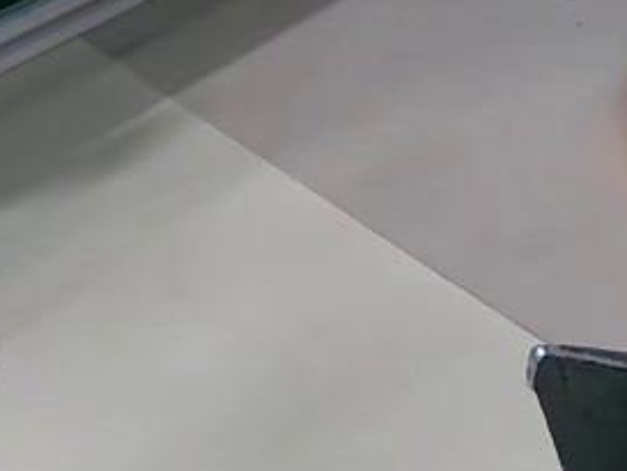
In the actual world, the spot at pixel column 488, row 343 is how far from the spot at pixel column 184, row 226?
14.2 centimetres.
Can you see whether the spot at pixel column 17, row 207 or the spot at pixel column 290, row 83 is farther from the camera?
The spot at pixel column 290, row 83.
I want to know how far the spot at pixel column 17, row 207 is from the spot at pixel column 547, row 382.
35.1 centimetres.
Determine the distance from the spot at pixel column 274, row 281 to the spot at pixel column 306, row 79.
16.5 centimetres.
Would you say the spot at pixel column 547, row 382 or the spot at pixel column 274, row 281 is farther from the camera?
The spot at pixel column 274, row 281.
How far into the scene is the spot at pixel column 488, row 343, counting from the camera?
33.9 centimetres.
